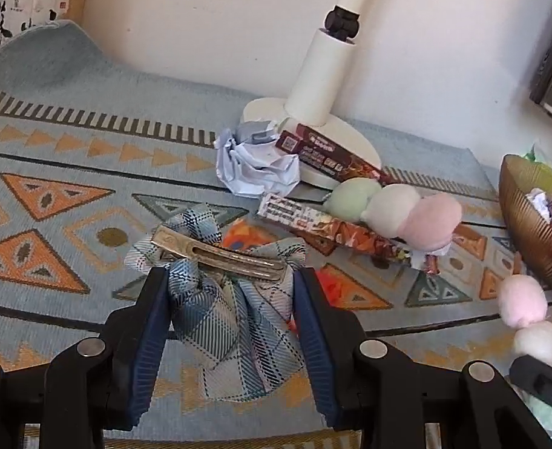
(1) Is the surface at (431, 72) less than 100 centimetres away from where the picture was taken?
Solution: yes
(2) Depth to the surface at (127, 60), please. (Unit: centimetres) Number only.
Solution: 38.0
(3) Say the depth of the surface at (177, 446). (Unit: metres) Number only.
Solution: 0.142
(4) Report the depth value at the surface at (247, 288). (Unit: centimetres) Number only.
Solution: 12.4
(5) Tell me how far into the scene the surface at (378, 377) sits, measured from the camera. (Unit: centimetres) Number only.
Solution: 7.6
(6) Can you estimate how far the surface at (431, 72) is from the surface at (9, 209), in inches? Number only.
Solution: 20.9
